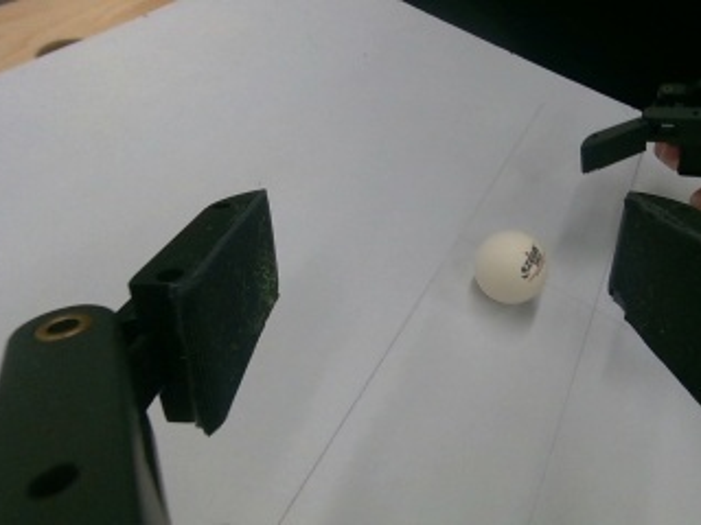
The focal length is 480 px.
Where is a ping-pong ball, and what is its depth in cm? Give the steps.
Location: (511, 257)
Endpoints: (511, 230), (511, 302)
Apparent size = 302 − 230 = 72 px
Actual size ≈ 3.8 cm
Depth = focal length × actual size / apparent size = 480 × 3.8 / 72 = 25.3 cm
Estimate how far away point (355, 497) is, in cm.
19.6
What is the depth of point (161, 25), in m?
0.365
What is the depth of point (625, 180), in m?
0.374
